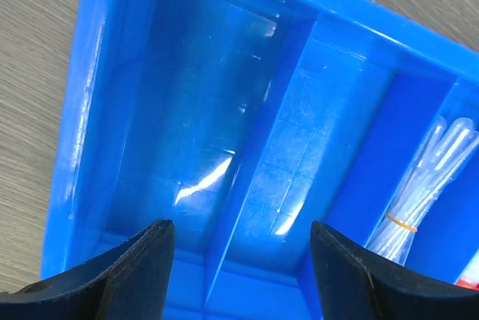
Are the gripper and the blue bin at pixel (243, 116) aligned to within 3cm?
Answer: yes
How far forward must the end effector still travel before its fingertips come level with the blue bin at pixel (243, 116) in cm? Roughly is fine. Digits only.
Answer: 10
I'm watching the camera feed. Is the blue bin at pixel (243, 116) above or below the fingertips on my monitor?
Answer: above
